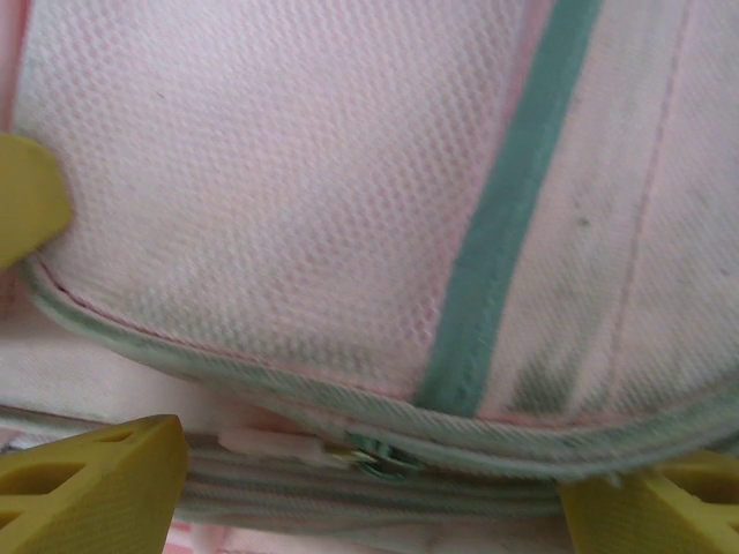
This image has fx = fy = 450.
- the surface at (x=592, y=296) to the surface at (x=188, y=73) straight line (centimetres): 8
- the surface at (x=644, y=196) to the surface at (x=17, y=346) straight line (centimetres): 12
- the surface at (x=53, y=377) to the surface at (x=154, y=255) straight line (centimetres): 4
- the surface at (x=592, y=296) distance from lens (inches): 3
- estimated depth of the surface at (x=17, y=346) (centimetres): 9
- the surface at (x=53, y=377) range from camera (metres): 0.09
